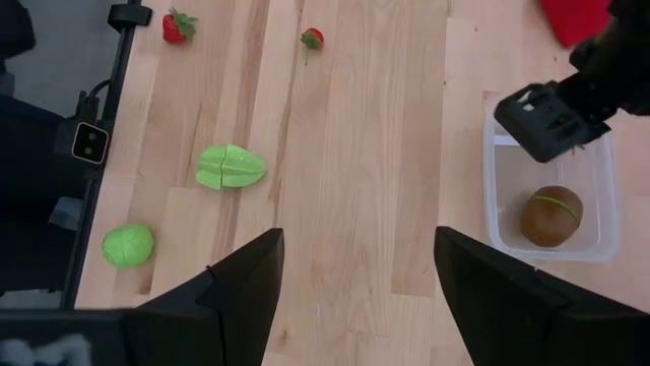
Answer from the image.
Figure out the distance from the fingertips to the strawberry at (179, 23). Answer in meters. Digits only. 0.427
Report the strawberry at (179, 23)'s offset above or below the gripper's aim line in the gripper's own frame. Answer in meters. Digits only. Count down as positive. -0.102
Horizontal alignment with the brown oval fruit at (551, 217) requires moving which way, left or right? right
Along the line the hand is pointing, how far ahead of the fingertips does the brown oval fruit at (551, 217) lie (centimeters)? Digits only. 19.7
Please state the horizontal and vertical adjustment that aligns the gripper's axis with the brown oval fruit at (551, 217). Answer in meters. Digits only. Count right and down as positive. 0.215, 0.088
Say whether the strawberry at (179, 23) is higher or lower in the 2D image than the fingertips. higher
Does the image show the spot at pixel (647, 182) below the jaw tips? no
